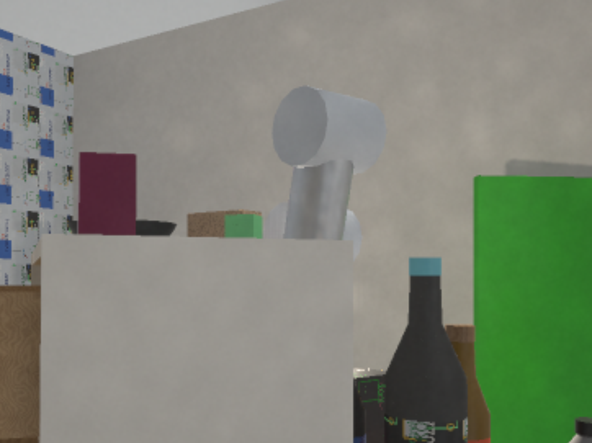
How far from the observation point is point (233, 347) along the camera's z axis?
0.506m

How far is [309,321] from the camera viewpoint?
1.748ft

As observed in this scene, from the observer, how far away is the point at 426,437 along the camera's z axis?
0.616 m

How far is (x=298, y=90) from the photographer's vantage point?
0.913 metres
